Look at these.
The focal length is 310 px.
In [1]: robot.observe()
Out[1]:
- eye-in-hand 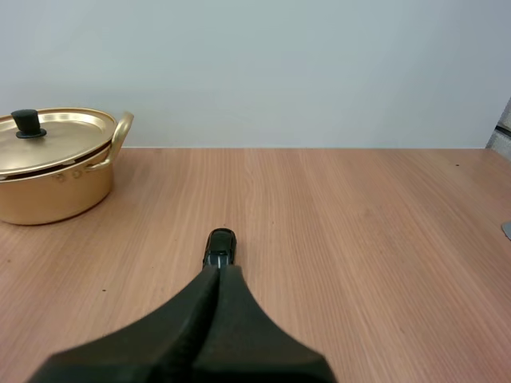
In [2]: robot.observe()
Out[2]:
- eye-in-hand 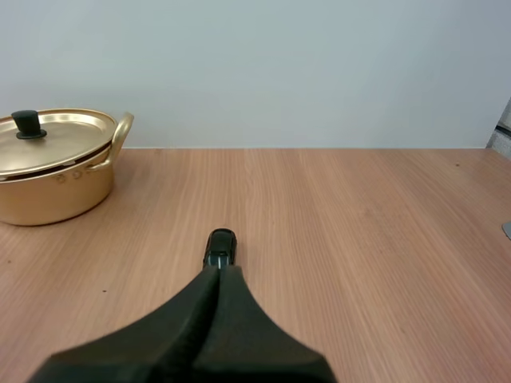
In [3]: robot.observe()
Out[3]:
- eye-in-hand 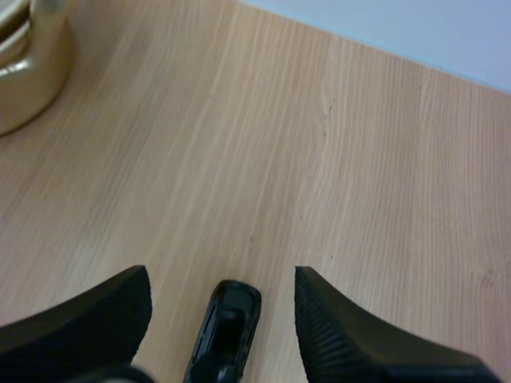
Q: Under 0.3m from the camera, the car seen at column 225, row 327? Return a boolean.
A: True
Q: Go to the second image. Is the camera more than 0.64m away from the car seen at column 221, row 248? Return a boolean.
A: False
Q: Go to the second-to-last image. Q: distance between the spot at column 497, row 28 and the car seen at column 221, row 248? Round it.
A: I get 0.47m.
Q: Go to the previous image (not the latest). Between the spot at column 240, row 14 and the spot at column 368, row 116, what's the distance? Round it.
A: Best guess: 0.24m.
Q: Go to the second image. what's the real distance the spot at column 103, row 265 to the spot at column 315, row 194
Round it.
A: approx 0.25m
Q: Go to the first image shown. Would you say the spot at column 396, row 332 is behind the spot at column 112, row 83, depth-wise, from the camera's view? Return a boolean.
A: False
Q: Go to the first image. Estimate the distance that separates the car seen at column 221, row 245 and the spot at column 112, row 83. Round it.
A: Approximately 0.30m.
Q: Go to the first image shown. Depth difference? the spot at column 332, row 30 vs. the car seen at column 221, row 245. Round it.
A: Depth difference is 0.13m.
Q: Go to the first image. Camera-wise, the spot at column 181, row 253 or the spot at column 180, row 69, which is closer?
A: That would be the spot at column 181, row 253.
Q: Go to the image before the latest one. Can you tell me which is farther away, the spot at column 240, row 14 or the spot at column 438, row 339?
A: The spot at column 240, row 14, it's more distant.
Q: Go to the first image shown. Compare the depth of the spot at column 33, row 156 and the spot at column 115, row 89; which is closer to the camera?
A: Pretty sure it's the spot at column 33, row 156.
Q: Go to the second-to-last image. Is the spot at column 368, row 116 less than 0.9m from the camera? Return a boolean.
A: True
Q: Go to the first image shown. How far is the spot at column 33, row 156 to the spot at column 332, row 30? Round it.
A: About 0.38m apart.
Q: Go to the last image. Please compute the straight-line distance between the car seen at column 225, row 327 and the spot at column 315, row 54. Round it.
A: The distance is about 0.21m.
